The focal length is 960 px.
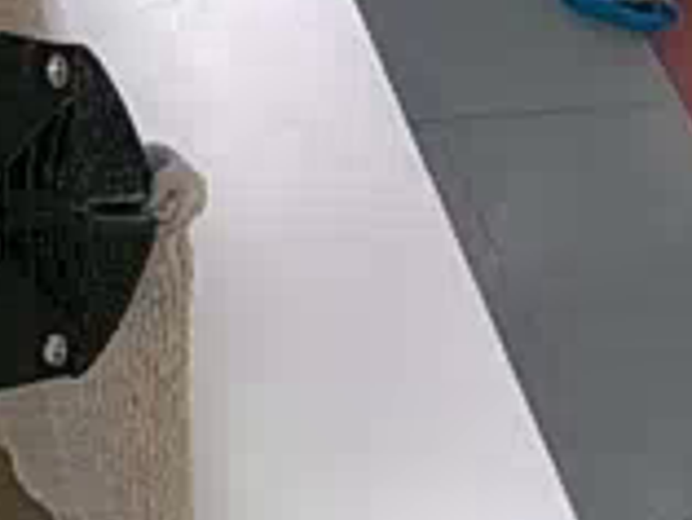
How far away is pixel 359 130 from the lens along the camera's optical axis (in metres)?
0.560

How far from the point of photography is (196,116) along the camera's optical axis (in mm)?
513

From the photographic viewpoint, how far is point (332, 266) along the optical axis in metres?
0.509

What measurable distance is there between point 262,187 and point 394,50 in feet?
4.402

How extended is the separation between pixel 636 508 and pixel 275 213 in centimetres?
127.4

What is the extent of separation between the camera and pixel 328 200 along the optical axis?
20.75 inches

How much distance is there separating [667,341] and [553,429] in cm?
37.7

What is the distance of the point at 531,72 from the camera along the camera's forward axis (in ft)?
6.468

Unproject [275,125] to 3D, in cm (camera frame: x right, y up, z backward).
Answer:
(-3.7, 7.5, -53.4)

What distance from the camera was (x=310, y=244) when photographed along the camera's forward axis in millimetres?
509

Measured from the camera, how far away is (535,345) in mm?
1639

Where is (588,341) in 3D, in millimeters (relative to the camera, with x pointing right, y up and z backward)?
(440, -147, -1698)

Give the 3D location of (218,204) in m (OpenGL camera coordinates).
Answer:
(-0.063, 0.029, -0.495)

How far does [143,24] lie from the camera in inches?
20.59

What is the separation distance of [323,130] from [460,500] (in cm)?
21.7

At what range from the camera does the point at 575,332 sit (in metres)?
1.694
